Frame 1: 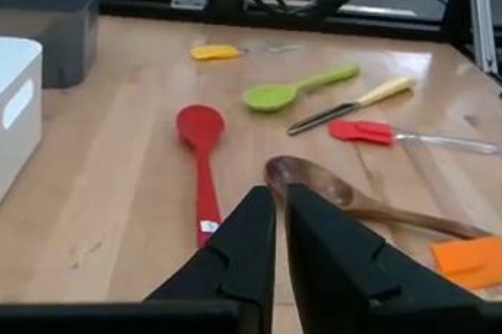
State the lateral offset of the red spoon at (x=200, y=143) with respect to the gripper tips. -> For the red spoon at (x=200, y=143): 1.5 inches to the left.
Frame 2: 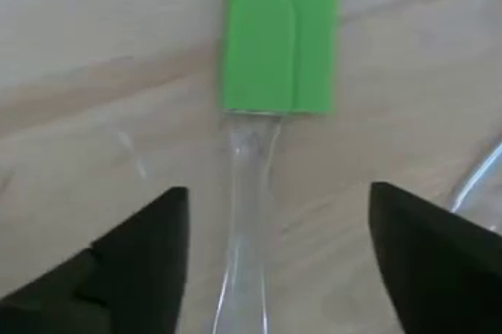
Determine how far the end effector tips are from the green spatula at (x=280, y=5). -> That's about 2.3 inches.
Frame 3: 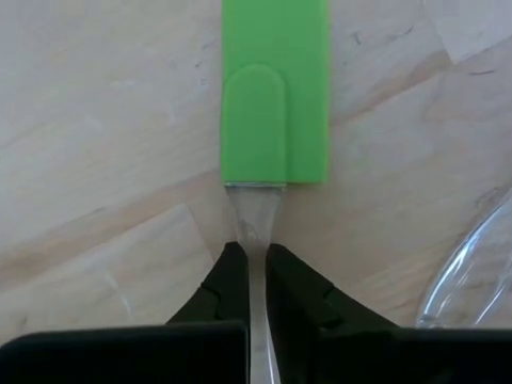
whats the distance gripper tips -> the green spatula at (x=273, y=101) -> Roughly 1.9 inches.
